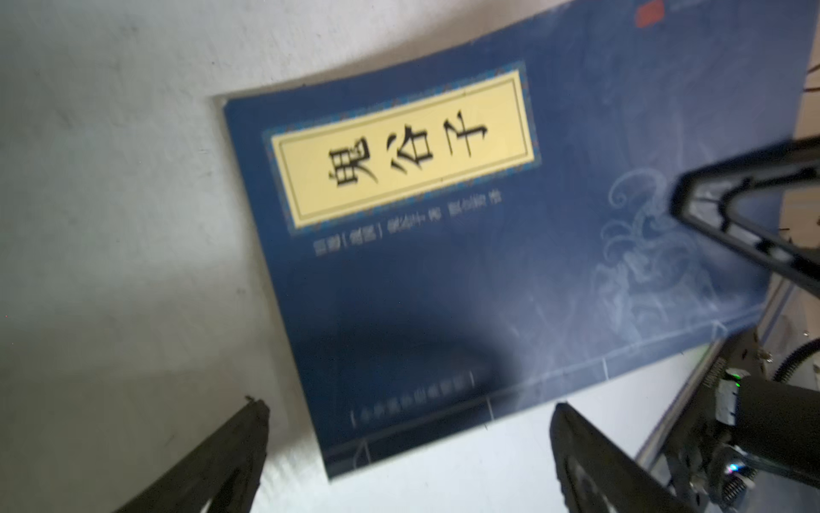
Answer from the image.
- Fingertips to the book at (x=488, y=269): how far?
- 5.6 cm
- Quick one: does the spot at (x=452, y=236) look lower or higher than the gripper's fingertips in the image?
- higher
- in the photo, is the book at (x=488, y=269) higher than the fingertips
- yes
